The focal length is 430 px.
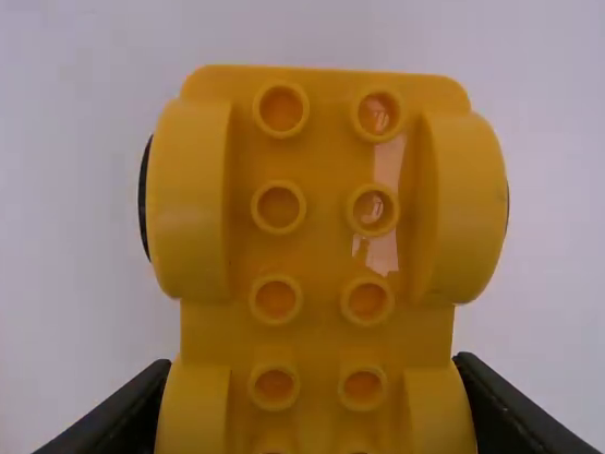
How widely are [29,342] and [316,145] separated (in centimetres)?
23.5

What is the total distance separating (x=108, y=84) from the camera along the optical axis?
198 millimetres

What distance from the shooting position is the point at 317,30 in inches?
6.88

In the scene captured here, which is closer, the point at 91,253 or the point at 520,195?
the point at 520,195

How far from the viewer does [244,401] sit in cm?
7.8

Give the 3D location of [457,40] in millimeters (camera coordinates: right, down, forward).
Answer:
(61, -73, 164)

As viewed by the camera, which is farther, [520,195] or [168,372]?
[520,195]

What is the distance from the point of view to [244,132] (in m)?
0.07

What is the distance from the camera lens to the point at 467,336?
184mm

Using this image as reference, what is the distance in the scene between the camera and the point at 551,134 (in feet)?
0.54

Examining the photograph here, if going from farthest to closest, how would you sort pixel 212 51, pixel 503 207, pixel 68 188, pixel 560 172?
pixel 68 188 > pixel 212 51 > pixel 560 172 > pixel 503 207

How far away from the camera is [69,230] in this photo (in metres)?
0.22

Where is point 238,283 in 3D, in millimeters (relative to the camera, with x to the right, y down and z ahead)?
(-11, 10, 76)

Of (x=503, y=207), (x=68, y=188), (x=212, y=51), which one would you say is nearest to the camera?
(x=503, y=207)

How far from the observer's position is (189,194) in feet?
0.21

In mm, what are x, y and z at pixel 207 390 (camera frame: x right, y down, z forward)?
(-17, 28, 74)

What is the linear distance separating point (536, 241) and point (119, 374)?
213mm

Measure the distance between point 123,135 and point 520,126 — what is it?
174mm

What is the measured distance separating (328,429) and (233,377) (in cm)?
2.0

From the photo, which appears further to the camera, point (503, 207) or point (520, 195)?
point (520, 195)

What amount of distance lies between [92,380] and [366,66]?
21.2cm

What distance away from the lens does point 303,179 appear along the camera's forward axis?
0.07m

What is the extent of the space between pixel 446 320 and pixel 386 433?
2.4 cm
